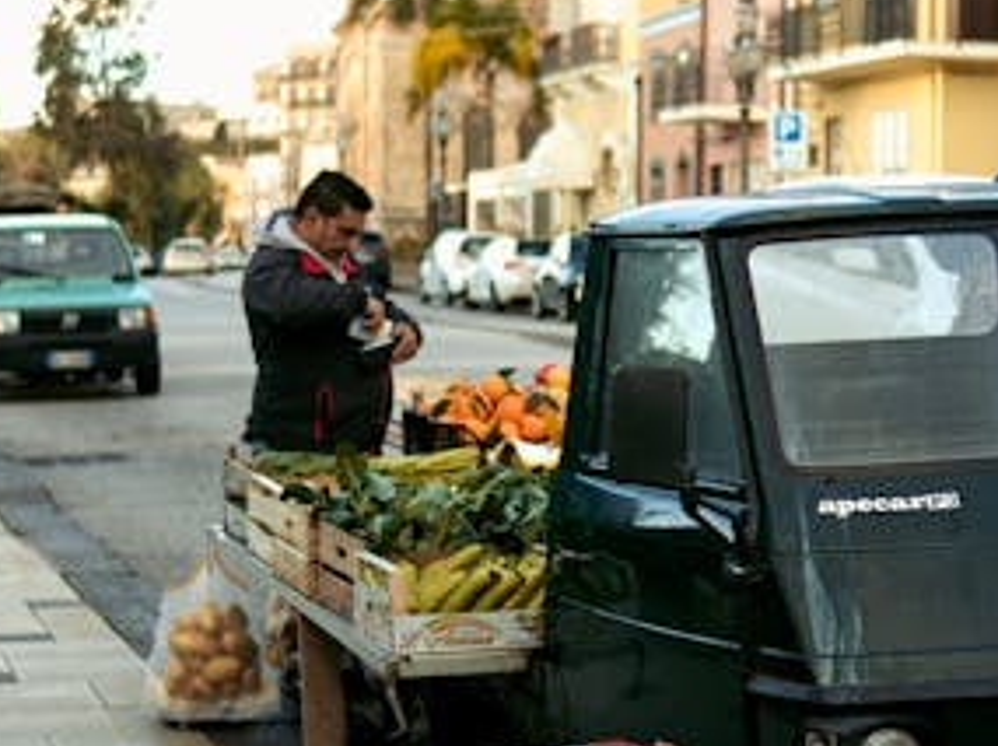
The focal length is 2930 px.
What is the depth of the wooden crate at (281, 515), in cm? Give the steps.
Edges: (267, 474), (267, 559)
Real size ≈ 26.3 cm
Apparent size = 559 − 474 = 85 px
Distance = focal length × real size / apparent size = 2930 × 26.3 / 85 = 906.6 cm
